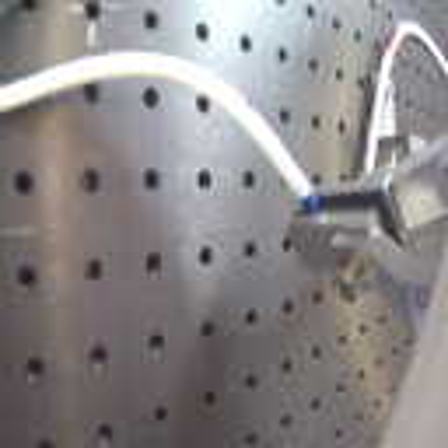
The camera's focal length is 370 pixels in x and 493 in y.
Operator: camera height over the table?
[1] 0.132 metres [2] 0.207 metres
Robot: 1
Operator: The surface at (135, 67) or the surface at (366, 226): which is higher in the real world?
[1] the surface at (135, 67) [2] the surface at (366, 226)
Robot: 2
